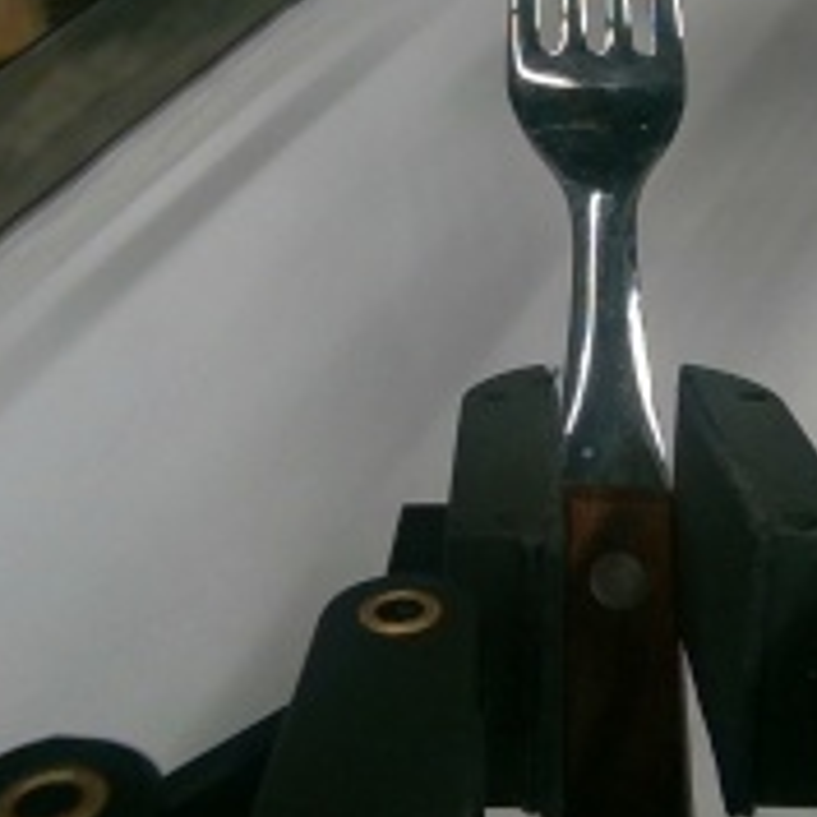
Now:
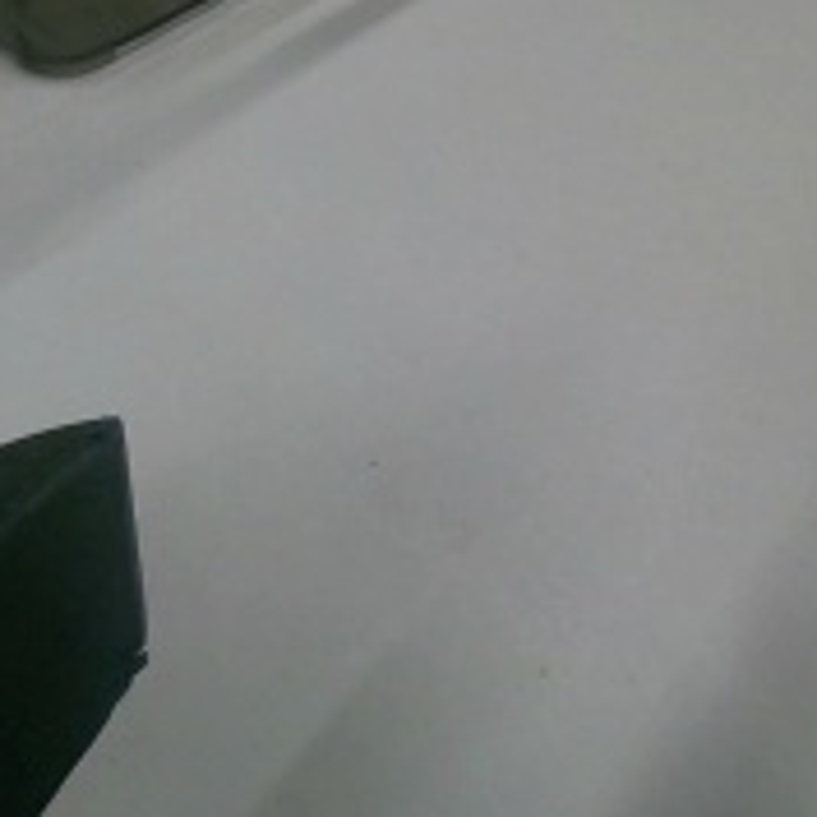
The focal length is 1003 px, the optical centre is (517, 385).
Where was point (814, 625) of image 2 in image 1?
out of view
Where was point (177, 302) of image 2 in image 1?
out of view
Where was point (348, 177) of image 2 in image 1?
[125, 481]
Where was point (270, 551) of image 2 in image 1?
out of view
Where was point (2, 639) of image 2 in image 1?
on the gripper
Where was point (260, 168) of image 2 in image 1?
[28, 481]
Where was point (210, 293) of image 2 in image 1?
out of view
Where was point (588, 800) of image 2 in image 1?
out of view
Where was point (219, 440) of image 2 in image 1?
out of view
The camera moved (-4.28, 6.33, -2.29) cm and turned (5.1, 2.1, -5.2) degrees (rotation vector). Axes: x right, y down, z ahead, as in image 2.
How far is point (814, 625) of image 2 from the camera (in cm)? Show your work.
Match in image 1: out of view, so can't triangulate
Depth: about 14.0 cm
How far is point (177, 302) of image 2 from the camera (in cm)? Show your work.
Match in image 1: out of view, so can't triangulate
Depth: about 16.3 cm
